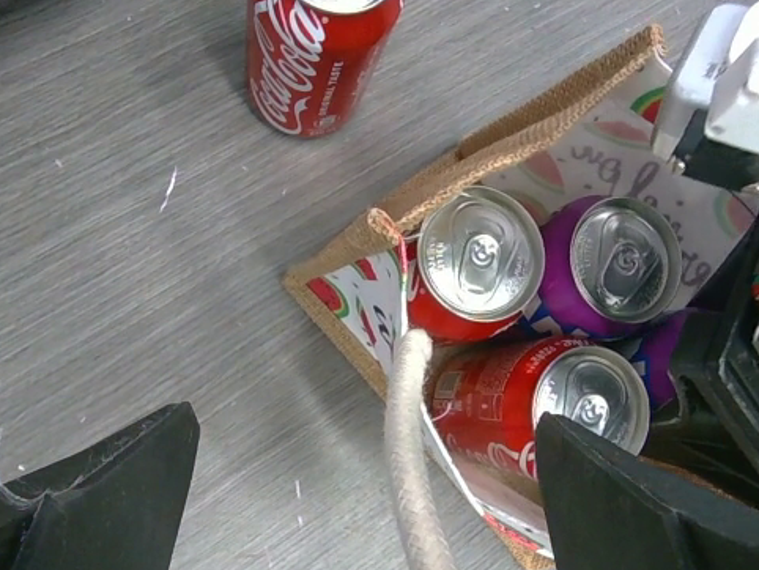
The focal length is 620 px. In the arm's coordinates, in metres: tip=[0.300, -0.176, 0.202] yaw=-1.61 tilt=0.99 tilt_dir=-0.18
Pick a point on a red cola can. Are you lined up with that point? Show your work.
Red cola can: at (493, 394)
Going straight down, the gripper lands at: (292, 413)
Error right in the picture ≈ 0.077 m
Error up in the picture ≈ 0.009 m
Picture right, in the arm's axes = (cos(yaw), sin(yaw)) = (cos(-1.61), sin(-1.61)) = (-0.039, -0.999)
Picture up, in the arm's axes = (-sin(yaw), cos(yaw)) = (0.999, -0.039)
Move = error right × picture right + error up × picture up = 0.077 × (-0.039, -0.999) + 0.009 × (0.999, -0.039) = (0.006, -0.077) m
Target = tip + move = (0.300, -0.176) + (0.006, -0.077) = (0.306, -0.253) m
Length of the move = √(0.006² + (-0.077)²) = 0.077 m
Lined up (within 0.02 m)? 0.077 ≥ 0.02, so no
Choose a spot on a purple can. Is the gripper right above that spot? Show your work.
Purple can: at (613, 249)
Going straight down, the gripper lands at: (292, 413)
Error right in the picture ≈ 0.121 m
Error up in the picture ≈ 0.070 m
Picture right, in the arm's axes = (cos(yaw), sin(yaw)) = (cos(-1.61), sin(-1.61)) = (-0.039, -0.999)
Picture up, in the arm's axes = (-sin(yaw), cos(yaw)) = (0.999, -0.039)
Move = error right × picture right + error up × picture up = 0.121 × (-0.039, -0.999) + 0.070 × (0.999, -0.039) = (0.065, -0.124) m
Target = tip + move = (0.300, -0.176) + (0.065, -0.124) = (0.365, -0.300) m
Length of the move = √(0.065² + (-0.124)²) = 0.140 m
Lined up (within 0.02 m)? 0.140 ≥ 0.02, so no
